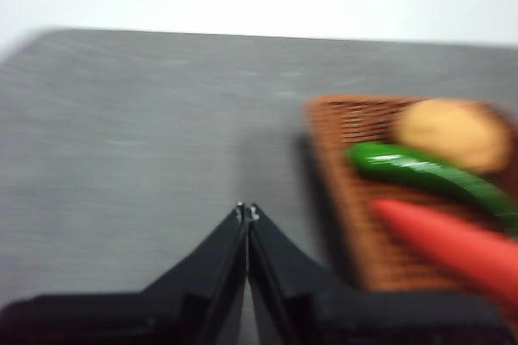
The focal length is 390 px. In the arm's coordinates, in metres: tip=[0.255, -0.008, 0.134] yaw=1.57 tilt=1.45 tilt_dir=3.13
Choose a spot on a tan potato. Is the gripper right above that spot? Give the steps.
Tan potato: pixel (453, 133)
Where the gripper would land: below the image
Offset right in the image ≈ 0.178 m
Offset up in the image ≈ 0.190 m
Image right, in the arm's axes = (cos(yaw), sin(yaw)) = (cos(1.57), sin(1.57)) = (0.001, 1.000)
Image up, in the arm's axes = (-sin(yaw), cos(yaw)) = (-1.000, 0.001)
Move = offset right × image right + offset up × image up = 0.178 × (0.001, 1.000) + 0.190 × (-1.000, 0.001) = (-0.190, 0.178) m
Target = tip + move = (0.255, -0.008) + (-0.190, 0.178) = (0.065, 0.170) m
Length of the move = √((-0.190)² + 0.178²) = 0.260 m
Lined up (within 0.02 m)? 0.260 ≥ 0.02, so no
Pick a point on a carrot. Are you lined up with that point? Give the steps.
Carrot: pixel (453, 244)
Where the gripper would land: below the image
Offset right in the image ≈ 0.146 m
Offset up in the image ≈ 0.097 m
Image right, in the arm's axes = (cos(yaw), sin(yaw)) = (cos(1.57), sin(1.57)) = (0.001, 1.000)
Image up, in the arm's axes = (-sin(yaw), cos(yaw)) = (-1.000, 0.001)
Move = offset right × image right + offset up × image up = 0.146 × (0.001, 1.000) + 0.097 × (-1.000, 0.001) = (-0.097, 0.146) m
Target = tip + move = (0.255, -0.008) + (-0.097, 0.146) = (0.158, 0.138) m
Length of the move = √((-0.097)² + 0.146²) = 0.175 m
Lined up (within 0.02 m)? 0.175 ≥ 0.02, so no
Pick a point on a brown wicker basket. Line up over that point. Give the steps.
Brown wicker basket: pixel (353, 216)
Where the gripper would land: below the image
Offset right in the image ≈ 0.077 m
Offset up in the image ≈ 0.101 m
Image right, in the arm's axes = (cos(yaw), sin(yaw)) = (cos(1.57), sin(1.57)) = (0.001, 1.000)
Image up, in the arm's axes = (-sin(yaw), cos(yaw)) = (-1.000, 0.001)
Move = offset right × image right + offset up × image up = 0.077 × (0.001, 1.000) + 0.101 × (-1.000, 0.001) = (-0.101, 0.077) m
Target = tip + move = (0.255, -0.008) + (-0.101, 0.077) = (0.154, 0.069) m
Length of the move = √((-0.101)² + 0.077²) = 0.127 m
Lined up already (within 0.02 m)? 0.127 ≥ 0.02, so no
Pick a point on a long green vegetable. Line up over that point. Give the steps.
Long green vegetable: pixel (431, 176)
Where the gripper would land: below the image
Offset right in the image ≈ 0.161 m
Offset up in the image ≈ 0.170 m
Image right, in the arm's axes = (cos(yaw), sin(yaw)) = (cos(1.57), sin(1.57)) = (0.001, 1.000)
Image up, in the arm's axes = (-sin(yaw), cos(yaw)) = (-1.000, 0.001)
Move = offset right × image right + offset up × image up = 0.161 × (0.001, 1.000) + 0.170 × (-1.000, 0.001) = (-0.170, 0.161) m
Target = tip + move = (0.255, -0.008) + (-0.170, 0.161) = (0.085, 0.153) m
Length of the move = √((-0.170)² + 0.161²) = 0.234 m
Lined up already (within 0.02 m)? 0.234 ≥ 0.02, so no
